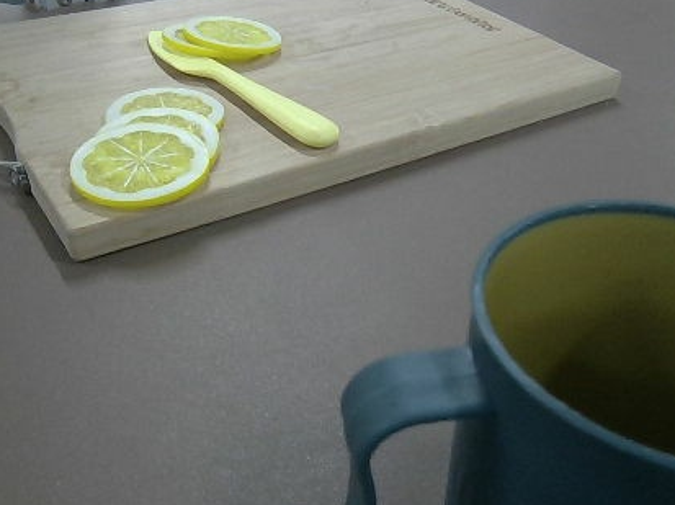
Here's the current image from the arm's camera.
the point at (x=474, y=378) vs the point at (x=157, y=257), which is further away the point at (x=157, y=257)
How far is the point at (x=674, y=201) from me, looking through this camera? ~36.6 cm
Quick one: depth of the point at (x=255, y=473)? ~23.1 cm
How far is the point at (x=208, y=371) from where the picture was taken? ~26.4 cm
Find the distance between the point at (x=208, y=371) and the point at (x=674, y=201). ~23.9 cm
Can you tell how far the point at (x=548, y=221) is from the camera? ~17.5 cm
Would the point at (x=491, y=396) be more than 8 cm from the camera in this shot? yes
